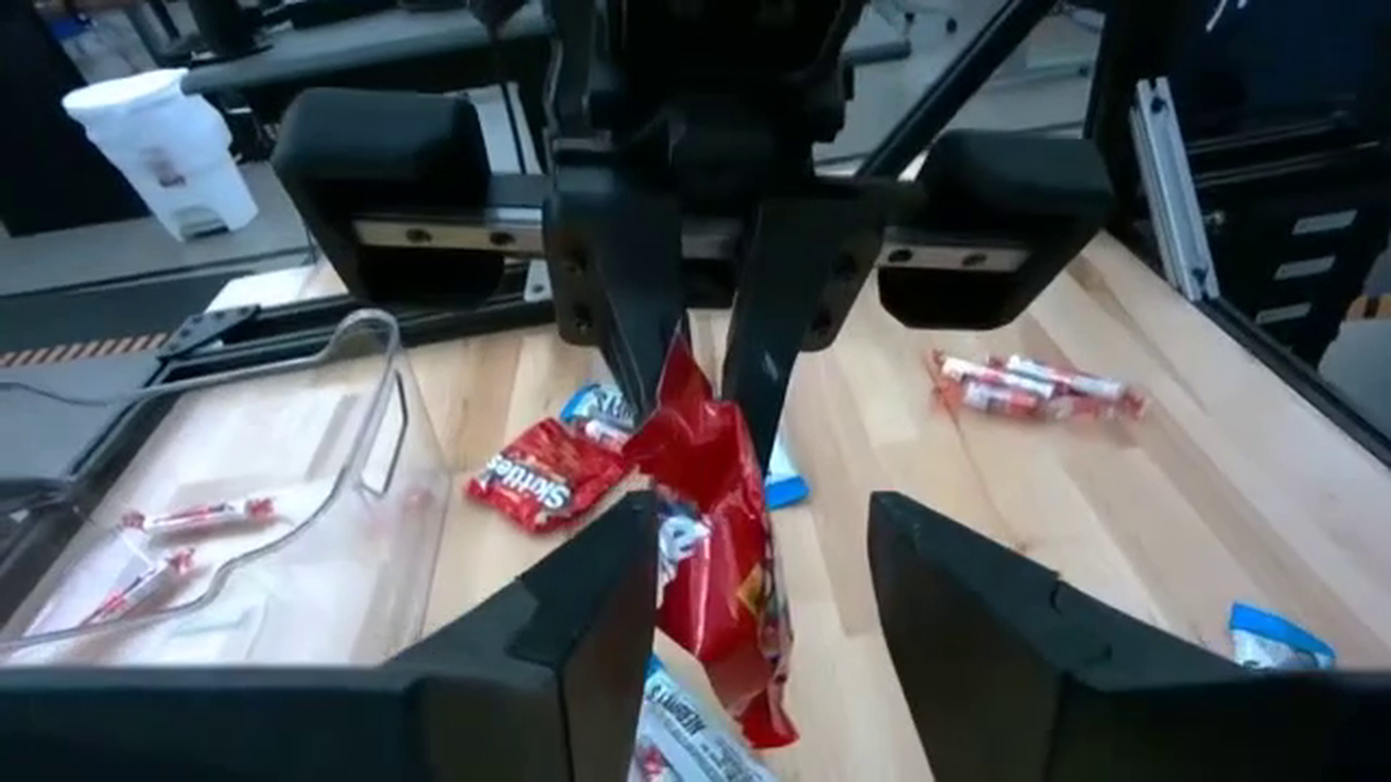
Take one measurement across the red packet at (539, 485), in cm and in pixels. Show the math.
True size ≈ 6.4 cm
Edge pixels: (509, 516), (585, 439)
Size in the image = sqrt((585 - 509)^2 + (516 - 439)^2) = 108 px
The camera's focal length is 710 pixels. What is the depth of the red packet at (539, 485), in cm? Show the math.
Depth = focal length * true size / size in the image = 710 * 6.4 / 108 = 42.1 cm
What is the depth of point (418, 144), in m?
0.145
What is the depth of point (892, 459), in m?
0.385
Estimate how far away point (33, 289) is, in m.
3.026
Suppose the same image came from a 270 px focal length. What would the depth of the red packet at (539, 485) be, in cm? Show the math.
Depth = focal length * true size / size in the image = 270 * 6.4 / 108 = 16.0 cm
